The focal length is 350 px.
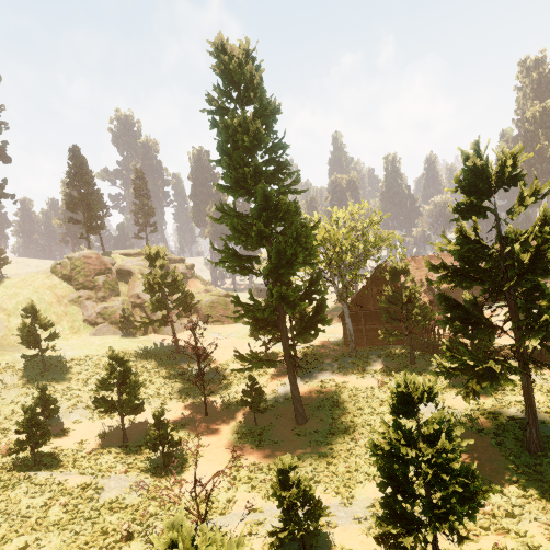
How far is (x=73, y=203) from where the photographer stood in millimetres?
52925

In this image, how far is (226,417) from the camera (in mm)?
25666

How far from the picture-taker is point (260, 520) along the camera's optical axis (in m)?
14.0

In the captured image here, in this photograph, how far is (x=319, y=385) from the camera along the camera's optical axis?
27799 mm

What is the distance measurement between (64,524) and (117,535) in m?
2.45

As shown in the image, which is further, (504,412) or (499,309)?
(499,309)

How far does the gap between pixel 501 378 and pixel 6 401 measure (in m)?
33.3

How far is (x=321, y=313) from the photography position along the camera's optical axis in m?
23.6

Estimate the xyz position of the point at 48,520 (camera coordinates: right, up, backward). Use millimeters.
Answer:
(-9579, -10469, -14597)

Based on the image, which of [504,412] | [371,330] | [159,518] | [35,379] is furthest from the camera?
[371,330]

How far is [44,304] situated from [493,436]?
46.9m

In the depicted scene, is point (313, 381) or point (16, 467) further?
point (313, 381)

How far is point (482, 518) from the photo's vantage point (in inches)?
471

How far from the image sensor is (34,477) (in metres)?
17.5

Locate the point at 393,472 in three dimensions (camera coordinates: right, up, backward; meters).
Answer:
(3.27, -5.42, -9.11)

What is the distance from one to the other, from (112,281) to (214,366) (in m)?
20.4

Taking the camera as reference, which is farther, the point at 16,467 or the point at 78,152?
the point at 78,152

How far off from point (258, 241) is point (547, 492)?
57.4 ft

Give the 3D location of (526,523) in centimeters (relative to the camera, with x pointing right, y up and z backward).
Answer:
(876, -864, -1125)

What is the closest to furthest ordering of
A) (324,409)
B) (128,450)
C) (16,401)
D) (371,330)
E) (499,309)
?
1. (128,450)
2. (324,409)
3. (16,401)
4. (371,330)
5. (499,309)

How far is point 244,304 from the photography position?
22.1 m

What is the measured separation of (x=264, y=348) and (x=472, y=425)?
2543 cm

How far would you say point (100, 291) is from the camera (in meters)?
45.0
